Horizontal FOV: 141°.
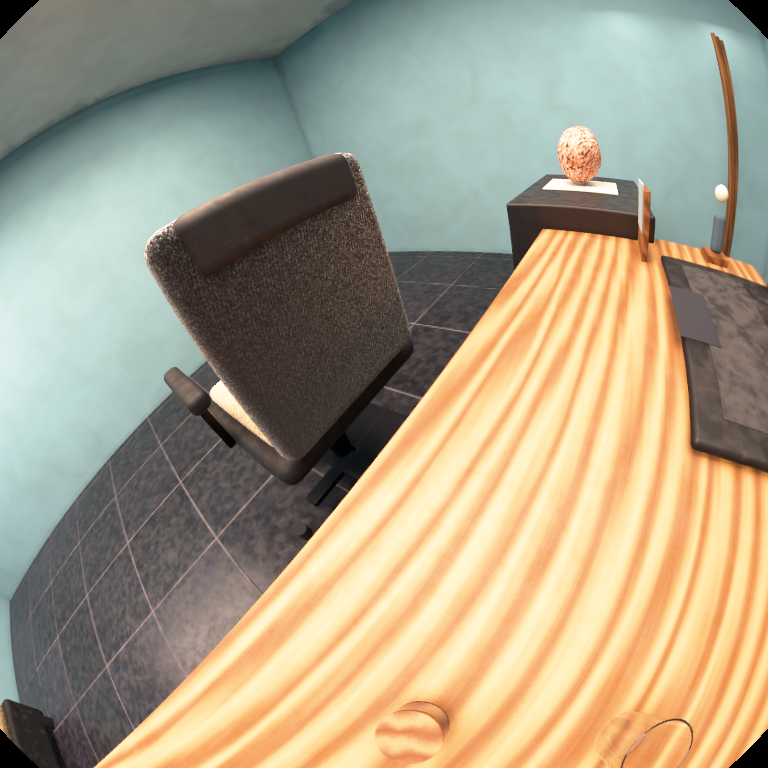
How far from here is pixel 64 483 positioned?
170.1 cm

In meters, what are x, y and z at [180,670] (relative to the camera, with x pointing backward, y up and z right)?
(-0.727, -1.255, -0.891)

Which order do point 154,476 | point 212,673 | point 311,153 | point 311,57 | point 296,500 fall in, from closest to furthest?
point 212,673
point 296,500
point 154,476
point 311,57
point 311,153

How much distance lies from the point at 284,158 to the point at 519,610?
156.19 inches

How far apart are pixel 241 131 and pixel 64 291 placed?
2326 mm

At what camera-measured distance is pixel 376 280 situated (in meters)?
0.699

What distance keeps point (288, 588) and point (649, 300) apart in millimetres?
896

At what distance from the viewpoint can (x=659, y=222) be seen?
1.498 meters

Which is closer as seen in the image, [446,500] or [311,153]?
[446,500]

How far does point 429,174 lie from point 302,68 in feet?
6.689

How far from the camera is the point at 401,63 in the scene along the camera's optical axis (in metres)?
1.701

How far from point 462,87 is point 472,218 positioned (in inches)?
50.33

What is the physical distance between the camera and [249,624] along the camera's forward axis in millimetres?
296

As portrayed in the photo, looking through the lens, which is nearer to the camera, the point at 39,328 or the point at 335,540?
the point at 335,540

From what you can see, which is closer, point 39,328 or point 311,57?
point 39,328

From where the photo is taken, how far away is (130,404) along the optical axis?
7.316 ft

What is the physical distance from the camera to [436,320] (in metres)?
2.081

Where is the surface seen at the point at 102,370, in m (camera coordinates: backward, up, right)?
(-1.955, 0.119, -2.491)

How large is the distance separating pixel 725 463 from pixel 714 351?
235 millimetres

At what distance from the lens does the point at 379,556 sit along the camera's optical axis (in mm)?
340

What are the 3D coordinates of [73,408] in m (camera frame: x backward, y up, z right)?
(-1.761, -0.216, -2.742)

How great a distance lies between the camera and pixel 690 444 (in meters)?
0.285

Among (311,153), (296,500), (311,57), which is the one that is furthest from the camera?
(311,153)
